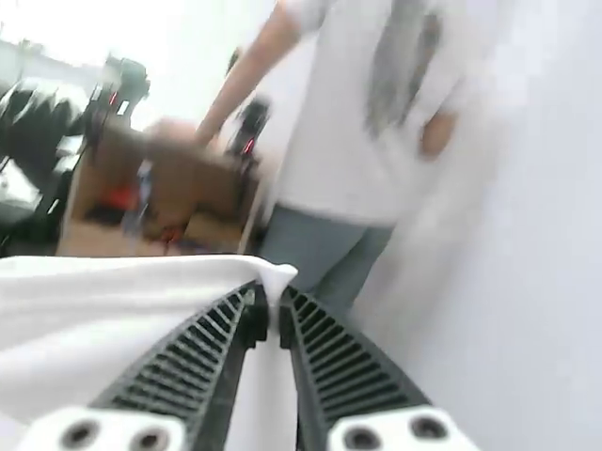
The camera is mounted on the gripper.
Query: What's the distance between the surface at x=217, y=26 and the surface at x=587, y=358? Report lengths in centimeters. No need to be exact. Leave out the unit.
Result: 205
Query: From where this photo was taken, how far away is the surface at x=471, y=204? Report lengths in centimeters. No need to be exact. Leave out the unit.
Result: 115
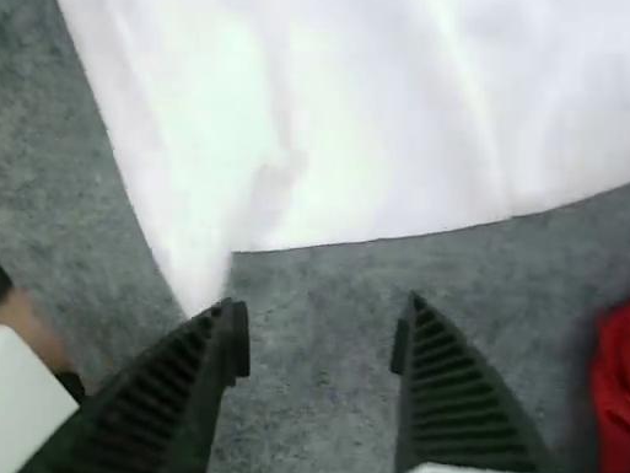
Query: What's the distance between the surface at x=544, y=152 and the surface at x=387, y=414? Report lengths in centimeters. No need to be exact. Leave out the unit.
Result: 10
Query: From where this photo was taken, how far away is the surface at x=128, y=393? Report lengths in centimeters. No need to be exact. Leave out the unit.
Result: 10
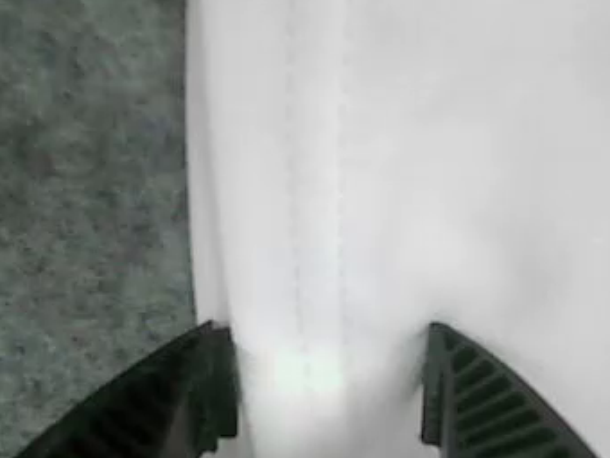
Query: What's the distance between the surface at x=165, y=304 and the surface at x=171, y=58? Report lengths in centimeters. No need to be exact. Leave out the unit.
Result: 3
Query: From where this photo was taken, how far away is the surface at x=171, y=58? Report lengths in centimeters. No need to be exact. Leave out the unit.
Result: 10
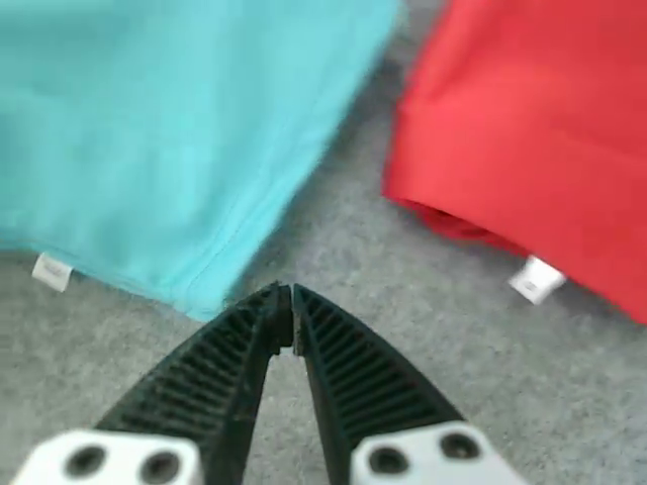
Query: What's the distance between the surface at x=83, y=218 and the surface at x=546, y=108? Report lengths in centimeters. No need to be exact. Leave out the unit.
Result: 18
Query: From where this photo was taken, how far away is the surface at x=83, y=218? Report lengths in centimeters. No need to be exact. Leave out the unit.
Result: 17
